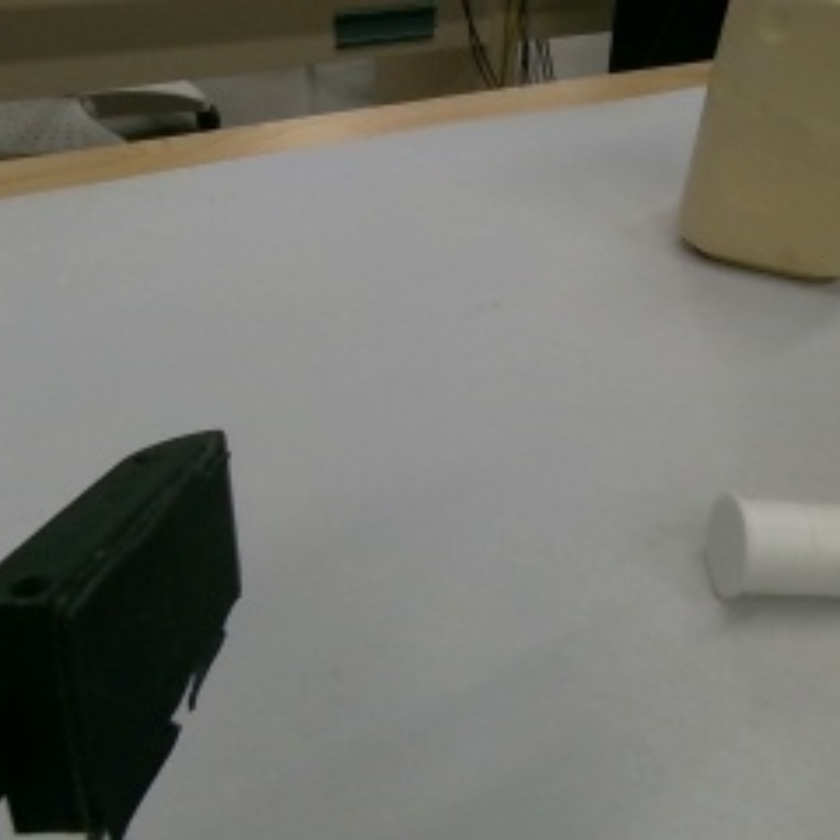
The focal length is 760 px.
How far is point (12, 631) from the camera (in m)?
0.061
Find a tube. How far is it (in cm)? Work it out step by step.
Location: (785, 547)
Opposite edges: (785, 502), (785, 596)
Apparent span = 596 - 502 = 94 px
Real span ≈ 2.4 cm
Distance = focal length · real span / apparent span = 760 · 2.4 / 94 = 19.4 cm
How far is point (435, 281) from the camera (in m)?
0.314
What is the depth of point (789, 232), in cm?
31.3
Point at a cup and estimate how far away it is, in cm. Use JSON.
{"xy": [820, 131], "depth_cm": 28.5}
